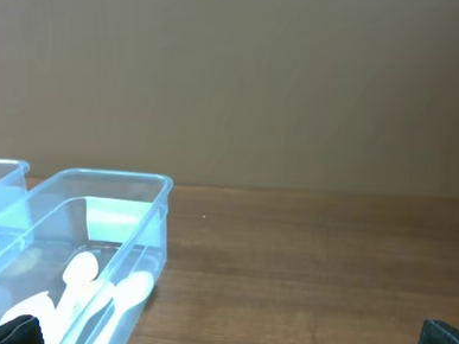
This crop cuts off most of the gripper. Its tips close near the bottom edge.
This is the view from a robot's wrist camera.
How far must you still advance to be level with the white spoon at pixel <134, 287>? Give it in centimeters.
The white spoon at pixel <134, 287> is 23.6 centimeters ahead.
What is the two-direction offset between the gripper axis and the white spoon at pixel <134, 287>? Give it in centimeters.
To center the white spoon at pixel <134, 287> on the tool axis, the gripper moves 9.6 centimeters left and 17.0 centimeters down.
